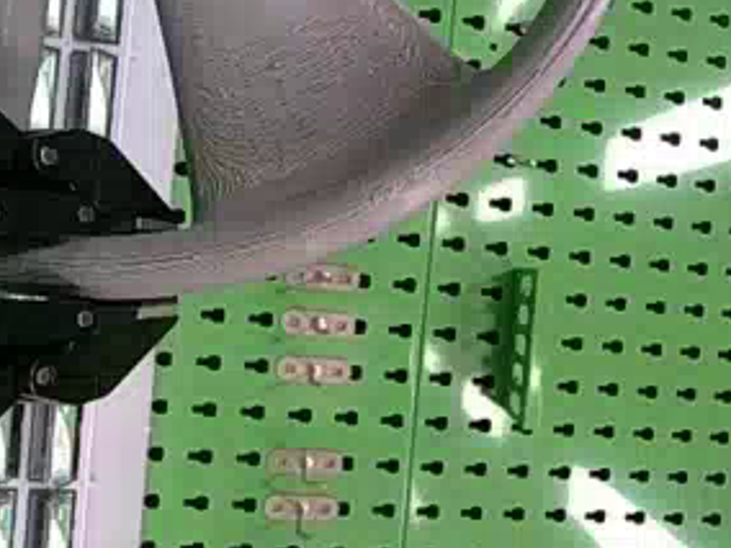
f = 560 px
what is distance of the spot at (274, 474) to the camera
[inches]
23.8 inches

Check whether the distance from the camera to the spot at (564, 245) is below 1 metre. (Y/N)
Y

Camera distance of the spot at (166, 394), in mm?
594 millimetres

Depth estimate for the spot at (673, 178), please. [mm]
631 millimetres

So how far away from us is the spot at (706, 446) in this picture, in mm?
635 millimetres

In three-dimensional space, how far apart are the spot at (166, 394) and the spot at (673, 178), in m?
0.619 metres

